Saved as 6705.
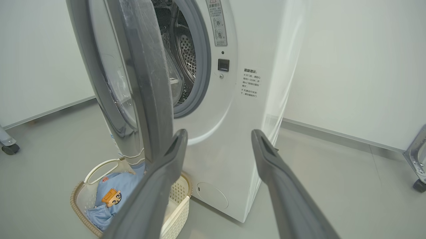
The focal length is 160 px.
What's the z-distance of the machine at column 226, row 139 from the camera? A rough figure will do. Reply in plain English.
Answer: Approximately 36 centimetres.
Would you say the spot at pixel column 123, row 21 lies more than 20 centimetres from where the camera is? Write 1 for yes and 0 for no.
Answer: 0
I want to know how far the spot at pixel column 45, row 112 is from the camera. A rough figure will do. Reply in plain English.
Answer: Somewhere near 97 centimetres.
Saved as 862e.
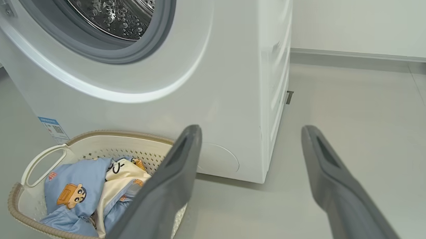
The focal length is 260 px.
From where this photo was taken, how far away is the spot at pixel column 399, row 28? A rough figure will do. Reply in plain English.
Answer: Roughly 82 centimetres.
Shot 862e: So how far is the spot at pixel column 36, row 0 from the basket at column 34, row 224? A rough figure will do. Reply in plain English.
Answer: About 39 centimetres apart.
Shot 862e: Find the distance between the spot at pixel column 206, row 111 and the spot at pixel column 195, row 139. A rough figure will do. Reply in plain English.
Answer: Around 38 centimetres.
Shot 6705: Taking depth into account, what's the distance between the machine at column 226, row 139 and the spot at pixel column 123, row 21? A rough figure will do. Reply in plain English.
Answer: ~27 centimetres
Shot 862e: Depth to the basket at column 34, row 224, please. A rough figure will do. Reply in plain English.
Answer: 42 centimetres or so.
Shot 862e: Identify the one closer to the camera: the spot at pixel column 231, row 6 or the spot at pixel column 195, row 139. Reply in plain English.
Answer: The spot at pixel column 195, row 139, I think.
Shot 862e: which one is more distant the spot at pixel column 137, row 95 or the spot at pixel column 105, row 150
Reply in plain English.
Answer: The spot at pixel column 105, row 150 is farther.
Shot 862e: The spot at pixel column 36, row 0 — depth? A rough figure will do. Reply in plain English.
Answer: The camera is 50 centimetres from the spot at pixel column 36, row 0.
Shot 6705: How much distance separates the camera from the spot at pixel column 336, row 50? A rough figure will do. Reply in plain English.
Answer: It's 67 centimetres away.
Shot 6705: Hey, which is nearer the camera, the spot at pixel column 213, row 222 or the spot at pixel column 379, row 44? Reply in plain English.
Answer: The spot at pixel column 213, row 222 is nearer.
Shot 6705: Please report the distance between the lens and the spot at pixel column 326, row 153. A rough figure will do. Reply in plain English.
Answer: Estimated at 80 centimetres.
